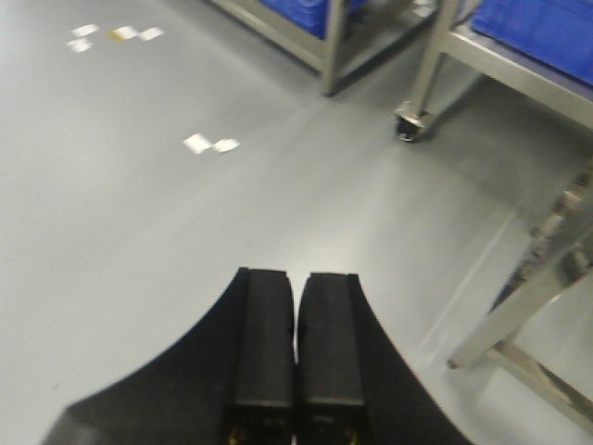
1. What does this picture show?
It shows a dark gripper above a shiny grey floor, with metal racks and blue containers around the edges.
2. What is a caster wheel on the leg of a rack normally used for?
Rolling the rack around
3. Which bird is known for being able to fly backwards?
The hummingbird is known for being able to fly backwards.
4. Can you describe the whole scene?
The view looks down over a smooth grey floor with a few small pale patches on it. Metal frames stand along the top and right, with blue items on them near the top edge. A pair of dark gripper fingers reaches in from the bottom.
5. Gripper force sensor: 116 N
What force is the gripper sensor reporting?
The gripper force sensor reports 116 N.
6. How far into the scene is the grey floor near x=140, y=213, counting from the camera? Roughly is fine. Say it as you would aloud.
one thousand one hundred ninety-four millimetres
